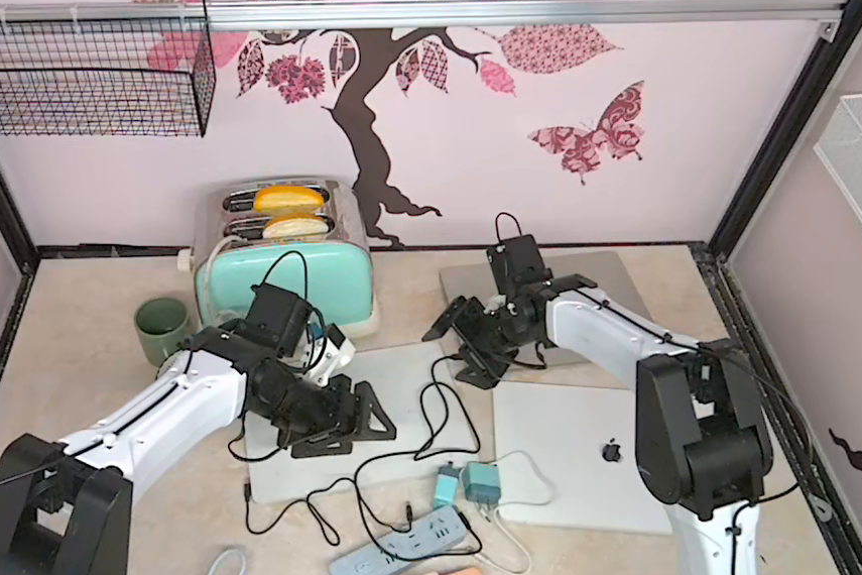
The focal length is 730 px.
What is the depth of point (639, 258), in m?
1.222
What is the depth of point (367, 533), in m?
0.882
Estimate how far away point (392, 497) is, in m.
0.950
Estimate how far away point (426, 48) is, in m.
1.011
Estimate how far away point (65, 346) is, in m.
1.103
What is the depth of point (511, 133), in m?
1.111
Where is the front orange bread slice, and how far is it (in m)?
(278, 228), 0.996 m
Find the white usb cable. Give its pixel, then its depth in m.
(553, 494), 0.925 m
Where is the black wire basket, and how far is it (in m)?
(134, 53), 0.952 m
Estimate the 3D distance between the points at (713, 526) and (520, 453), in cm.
36.8
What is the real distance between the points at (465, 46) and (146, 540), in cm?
78.4
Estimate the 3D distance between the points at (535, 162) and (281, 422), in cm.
63.5
